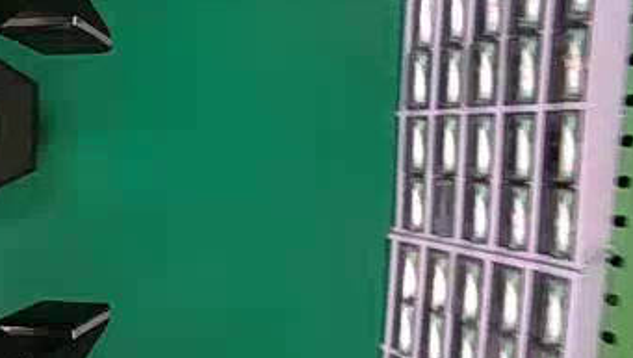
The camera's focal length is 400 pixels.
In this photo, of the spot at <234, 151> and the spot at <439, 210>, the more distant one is the spot at <439, 210>.
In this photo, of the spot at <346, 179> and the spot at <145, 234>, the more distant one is the spot at <346, 179>.
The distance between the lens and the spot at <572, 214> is 16.4 inches.
